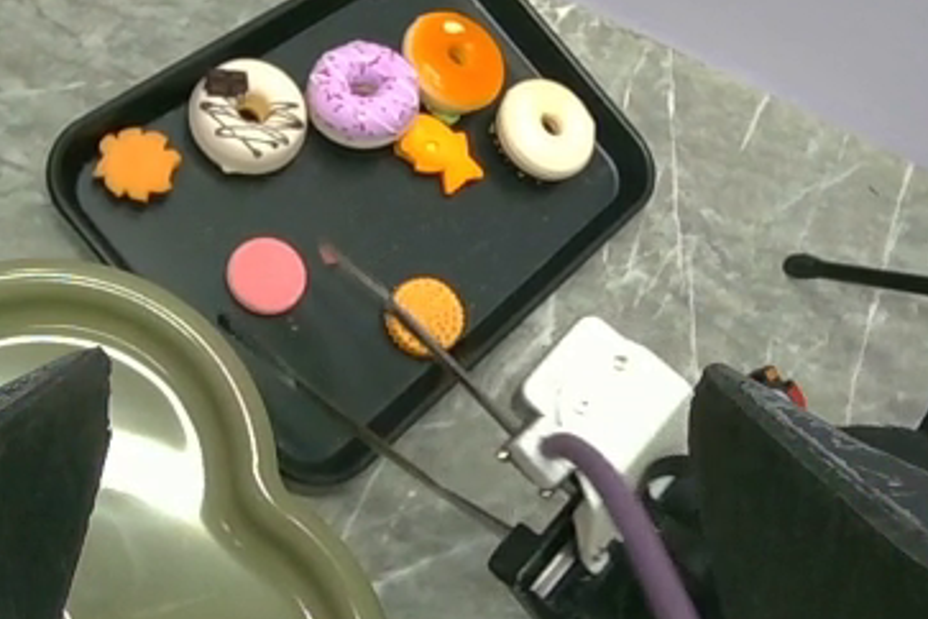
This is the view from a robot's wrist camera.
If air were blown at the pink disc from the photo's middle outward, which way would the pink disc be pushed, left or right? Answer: left
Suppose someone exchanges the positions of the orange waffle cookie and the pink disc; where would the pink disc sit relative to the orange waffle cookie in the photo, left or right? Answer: right
